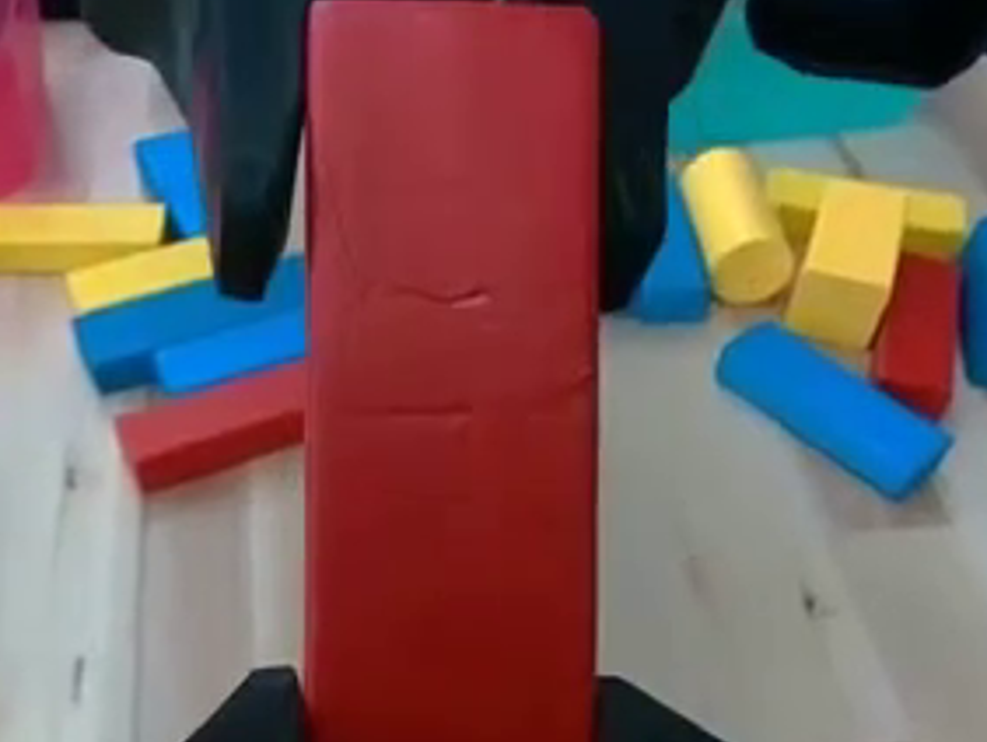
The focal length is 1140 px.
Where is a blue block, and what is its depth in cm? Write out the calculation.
Position in the image: (789, 379)
Edges: (733, 342), (928, 472)
Size in pixels = √((928 - 733)² + (472 - 342)²) = 234 px
Actual size ≈ 7.7 cm
Depth = focal length × actual size / size in pixels = 1140 × 7.7 / 234 = 37.5 cm
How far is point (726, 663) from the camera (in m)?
0.32
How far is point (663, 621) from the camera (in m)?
0.33
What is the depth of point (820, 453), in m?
0.38
